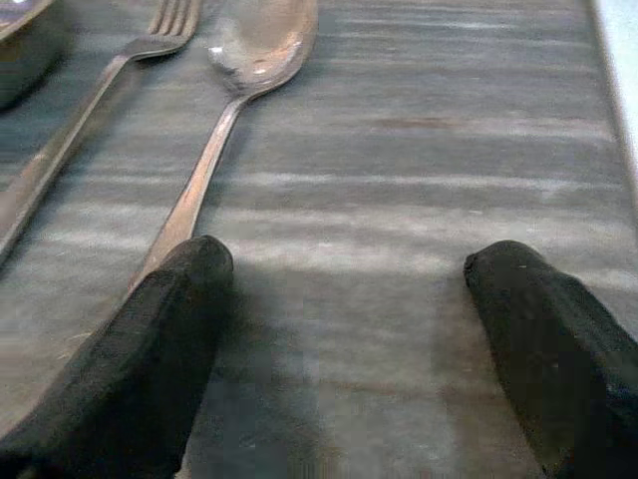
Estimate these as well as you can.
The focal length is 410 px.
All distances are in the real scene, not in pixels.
Q1. How far is pixel (586, 91) away from pixel (182, 418)? Round it.
A1. Roughly 15 cm in a straight line.

Q2. I wonder if pixel (343, 418) is further away from the camera than pixel (586, 91). True or false?
A2. False

Q3. Depth estimate for pixel (194, 228), please. Round it.
A3. About 11 cm.

